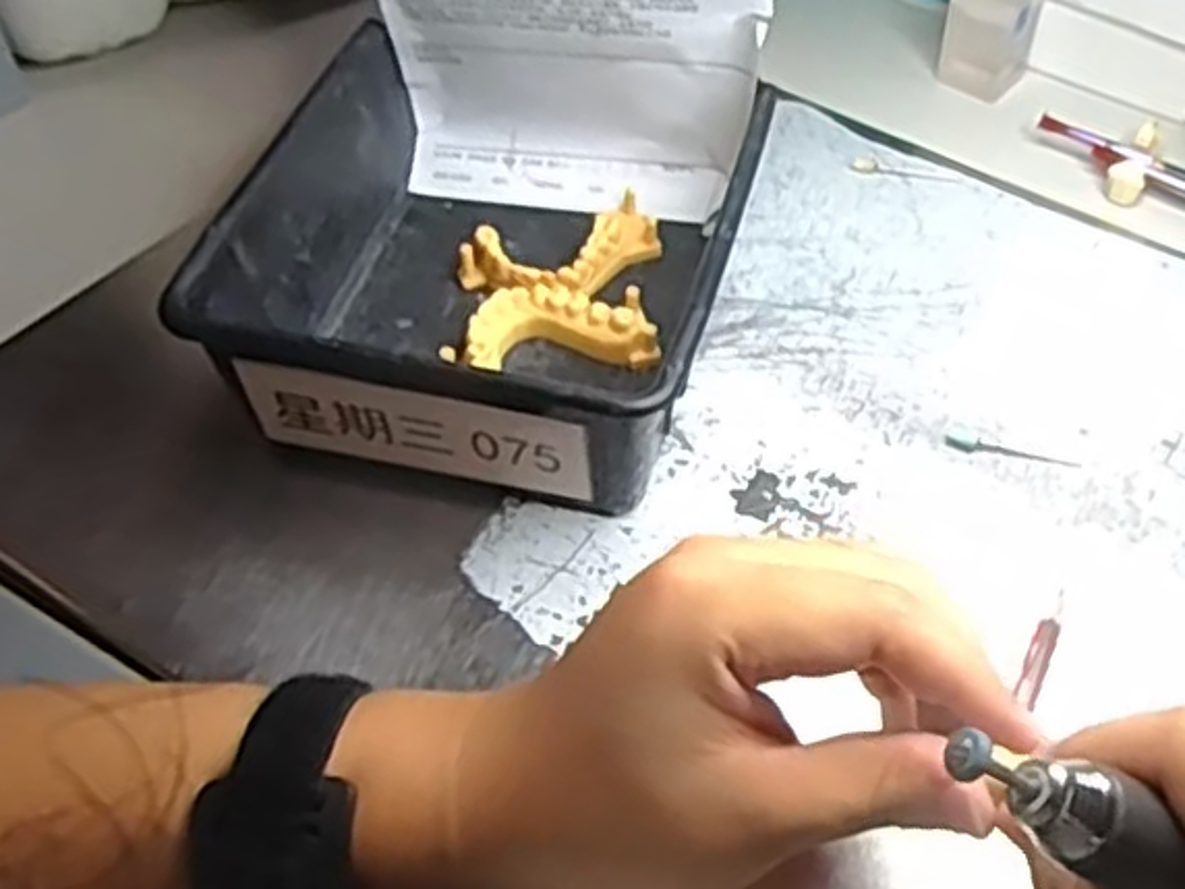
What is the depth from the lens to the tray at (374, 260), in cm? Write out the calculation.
Opposite edges: (171, 275), (685, 388)
True size across the line of sight ≈ 18.7 cm
Apparent size = √((685 − 171)² + (388 − 275)²) = 526 px
Focal length ≈ 1240 px
Depth = focal length × true size ÷ apparent size = 1240 × 18.7 ÷ 526 = 44.1 cm
